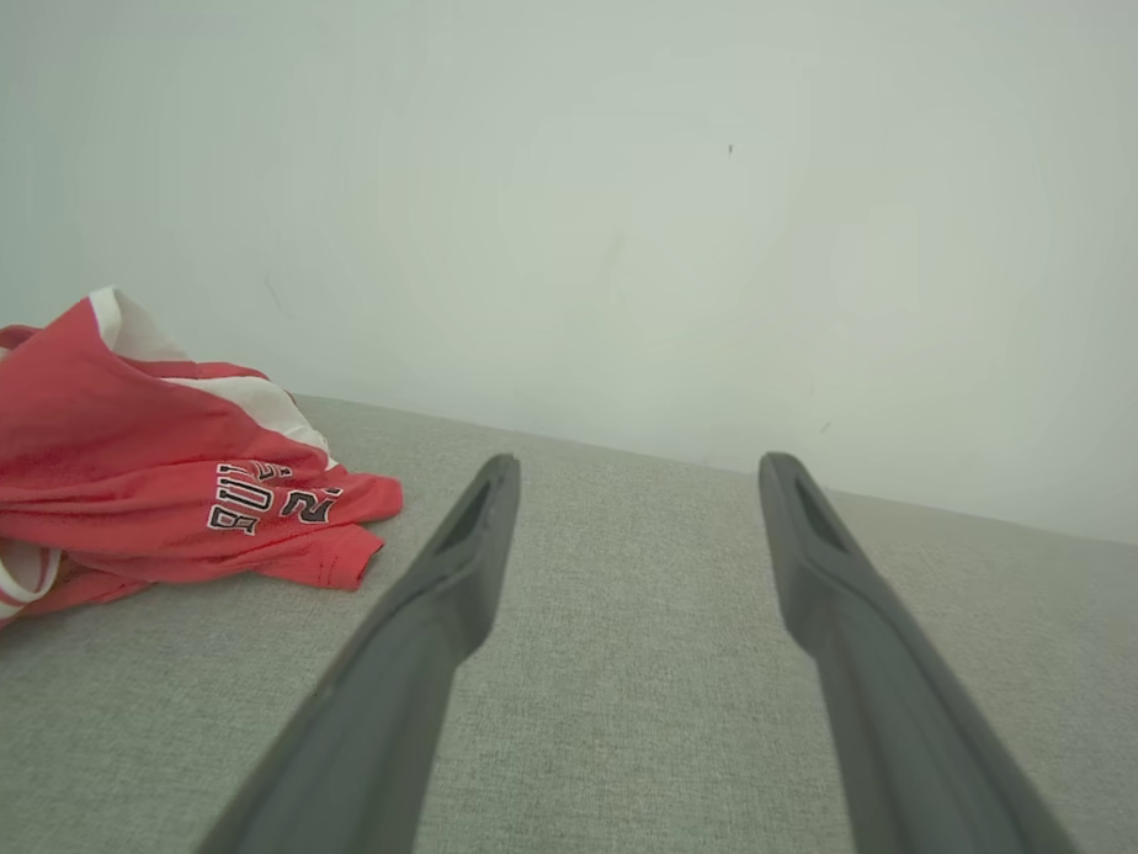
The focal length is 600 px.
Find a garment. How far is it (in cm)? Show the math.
Location: (125, 456)
Opposite edges: (45, 610), (197, 363)
Span in pixels = √((197 - 45)² + (610 - 363)²) = 290 px
Physical span ≈ 12.0 cm
Depth = focal length × physical span / span in pixels = 600 × 12.0 / 290 = 24.8 cm
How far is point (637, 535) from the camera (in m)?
0.37
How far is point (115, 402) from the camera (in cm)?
21.5
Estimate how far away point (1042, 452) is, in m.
0.68
